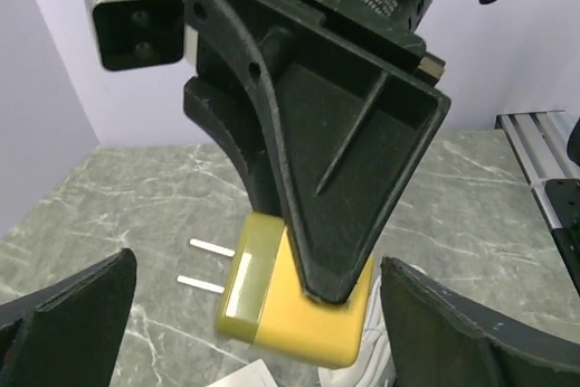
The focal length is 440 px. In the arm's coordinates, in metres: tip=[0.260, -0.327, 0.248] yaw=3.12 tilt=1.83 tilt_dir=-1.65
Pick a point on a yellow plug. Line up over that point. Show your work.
Yellow plug: pixel (266, 311)
Going straight down, the gripper lands at: (256, 265)
Gap right in the image ≈ 0.003 m
Gap up in the image ≈ -0.021 m
Image right, in the arm's axes = (cos(yaw), sin(yaw)) = (cos(3.12), sin(3.12)) = (-1.000, 0.022)
Image up, in the arm's axes = (-sin(yaw), cos(yaw)) = (-0.022, -1.000)
Move = gap right × image right + gap up × image up = 0.003 × (-1.000, 0.022) + (-0.021) × (-0.022, -1.000) = (-0.003, 0.021) m
Target = tip + move = (0.260, -0.327) + (-0.003, 0.021) = (0.257, -0.306) m
Distance to move = √((-0.003)² + 0.021²) = 0.021 m
Lined up to begin with (within 0.02 m)? 0.021 ≥ 0.02, so no
